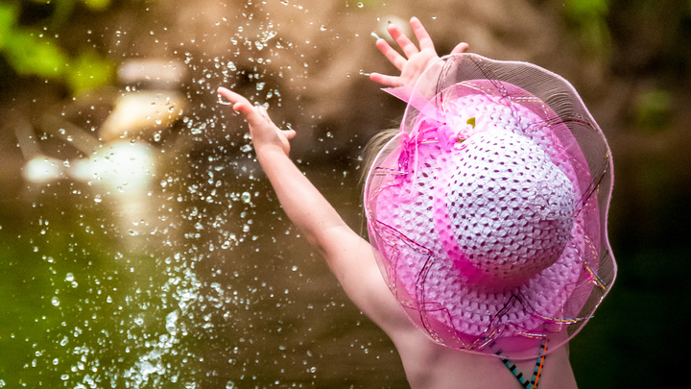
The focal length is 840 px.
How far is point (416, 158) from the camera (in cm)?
90.7
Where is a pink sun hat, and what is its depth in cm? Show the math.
Location: (494, 206)
Edges: (477, 57), (509, 356)
Size in pixels = √((509 - 477)² + (356 - 57)²) = 301 px
Actual size ≈ 33.0 cm
Distance from the camera = focal length × actual size / size in pixels = 840 × 33.0 / 301 = 92.1 cm
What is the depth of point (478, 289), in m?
0.909
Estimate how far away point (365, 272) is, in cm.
102.5
